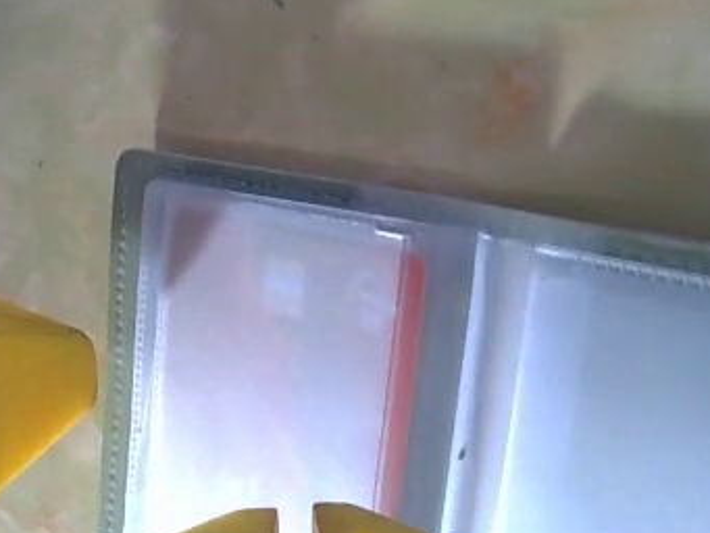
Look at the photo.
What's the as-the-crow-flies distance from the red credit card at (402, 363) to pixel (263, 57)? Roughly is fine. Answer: approx. 0.06m
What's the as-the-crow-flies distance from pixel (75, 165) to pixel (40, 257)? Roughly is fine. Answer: approx. 0.03m
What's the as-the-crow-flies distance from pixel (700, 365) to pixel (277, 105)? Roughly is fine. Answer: approx. 0.09m
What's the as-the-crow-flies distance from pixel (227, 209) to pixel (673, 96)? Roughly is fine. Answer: approx. 0.08m
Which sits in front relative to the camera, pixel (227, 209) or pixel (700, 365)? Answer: pixel (700, 365)
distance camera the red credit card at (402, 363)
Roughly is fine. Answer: approx. 0.14m
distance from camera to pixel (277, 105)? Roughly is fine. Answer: approx. 0.16m
